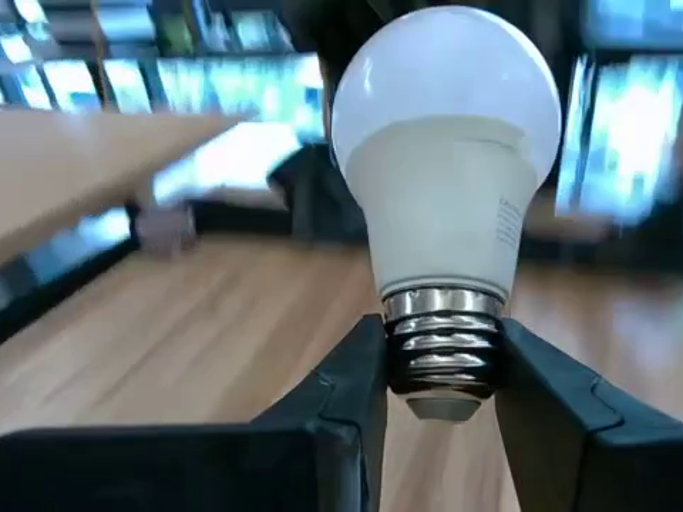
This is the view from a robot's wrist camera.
Which one is closer up, the spot at pixel (x=4, y=282) or the spot at pixel (x=451, y=369)?
Answer:
That would be the spot at pixel (x=451, y=369).
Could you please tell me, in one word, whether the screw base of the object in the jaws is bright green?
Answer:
Silver.
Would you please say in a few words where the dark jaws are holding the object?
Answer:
On either side of its metal base.
Taking depth into account, what's the distance between the spot at pixel (x=249, y=347) and the bulb at (x=446, y=142)? I need it in metres.
Answer:
My estimate is 0.342 m.
How far is the spot at pixel (x=322, y=317) from me, looking through this camera? I need it in metres.
Answer:
Around 0.439 m.
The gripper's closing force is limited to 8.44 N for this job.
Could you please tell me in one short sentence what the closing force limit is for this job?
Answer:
The closing force limit is 8.44 N.
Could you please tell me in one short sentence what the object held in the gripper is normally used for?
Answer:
It is normally used to give light when fitted into a lamp or socket.
